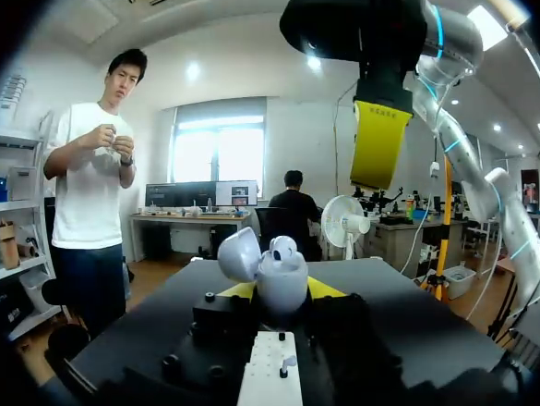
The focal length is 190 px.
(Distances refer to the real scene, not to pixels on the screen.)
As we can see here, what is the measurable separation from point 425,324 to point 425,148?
3429mm

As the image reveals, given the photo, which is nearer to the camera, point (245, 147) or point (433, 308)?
point (433, 308)

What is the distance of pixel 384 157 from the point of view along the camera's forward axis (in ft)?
0.257

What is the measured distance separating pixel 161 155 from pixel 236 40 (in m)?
2.222

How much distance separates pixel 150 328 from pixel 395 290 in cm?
54.1

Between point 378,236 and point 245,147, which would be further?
point 245,147

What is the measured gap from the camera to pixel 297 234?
5.681ft

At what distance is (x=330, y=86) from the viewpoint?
7.747 ft

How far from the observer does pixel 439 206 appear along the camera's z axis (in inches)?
80.32

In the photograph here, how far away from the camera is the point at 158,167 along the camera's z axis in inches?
113.74

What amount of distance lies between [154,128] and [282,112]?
2169mm

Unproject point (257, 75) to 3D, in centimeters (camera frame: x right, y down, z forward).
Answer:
(-19.6, -170.5, 219.9)

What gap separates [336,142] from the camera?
2759 millimetres

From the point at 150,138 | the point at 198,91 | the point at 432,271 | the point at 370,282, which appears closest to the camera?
the point at 370,282

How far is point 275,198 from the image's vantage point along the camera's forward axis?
1866mm

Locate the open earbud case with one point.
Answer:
(277, 275)

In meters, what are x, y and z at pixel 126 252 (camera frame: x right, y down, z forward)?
(-2.064, 0.687, 2.169)

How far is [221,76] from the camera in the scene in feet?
7.096
